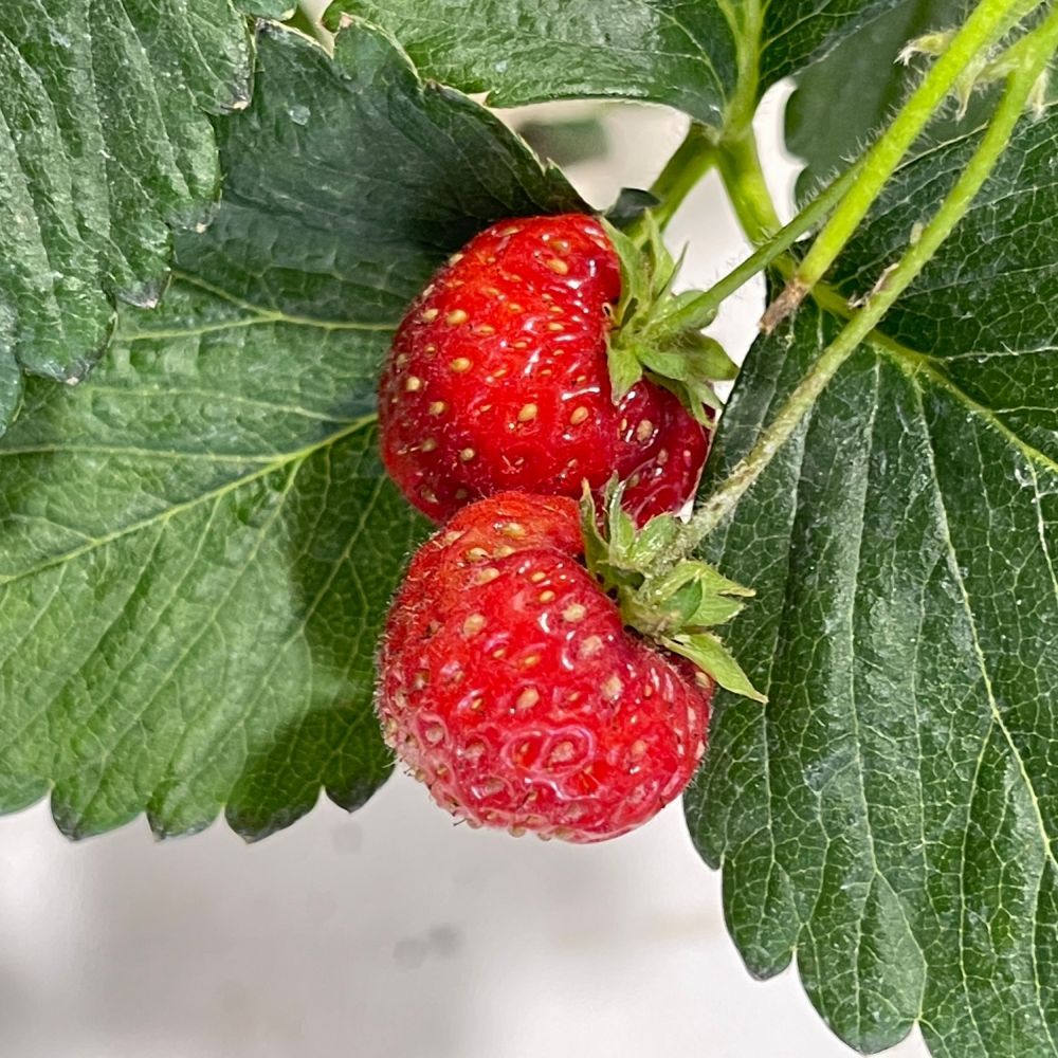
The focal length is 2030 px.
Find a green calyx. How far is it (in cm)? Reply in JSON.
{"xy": [666, 587], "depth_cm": 16.6}
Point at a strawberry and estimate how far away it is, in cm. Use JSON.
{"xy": [535, 679], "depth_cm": 16.6}
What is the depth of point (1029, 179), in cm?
18.6
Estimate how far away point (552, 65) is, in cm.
18.9
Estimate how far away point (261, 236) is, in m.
0.198
